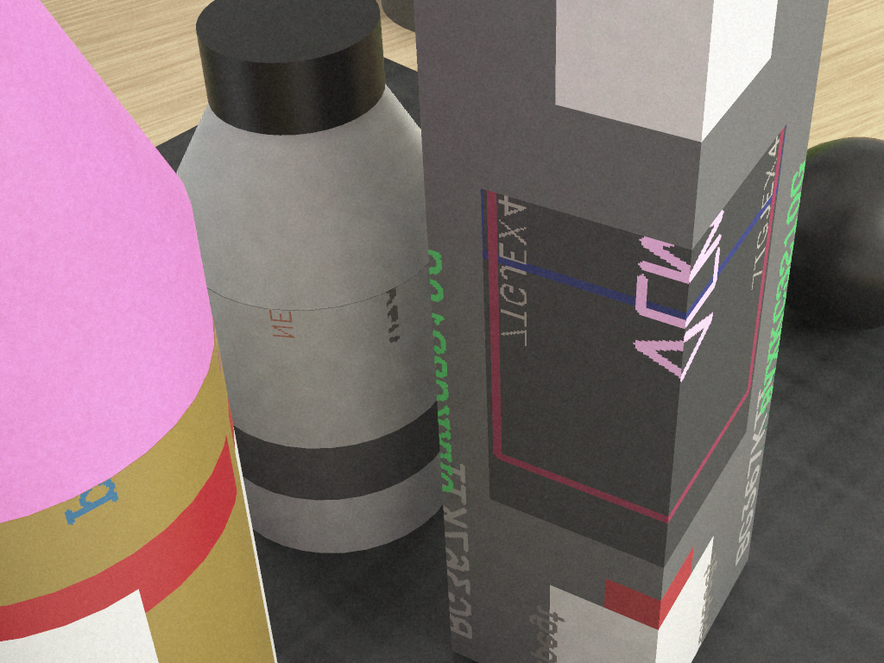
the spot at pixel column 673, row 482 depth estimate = 8 inches
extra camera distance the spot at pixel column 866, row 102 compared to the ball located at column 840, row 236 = 4 inches
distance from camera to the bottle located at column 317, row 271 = 9 inches
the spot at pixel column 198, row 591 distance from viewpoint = 7 inches
